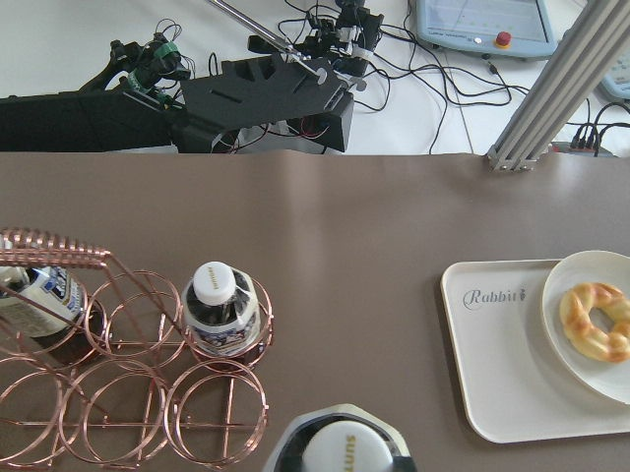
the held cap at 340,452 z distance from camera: 0.15 m
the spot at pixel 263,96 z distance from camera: 0.70 m
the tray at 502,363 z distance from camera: 0.55 m
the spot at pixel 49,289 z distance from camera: 0.38 m
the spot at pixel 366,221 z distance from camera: 0.63 m
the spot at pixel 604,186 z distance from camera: 0.70 m
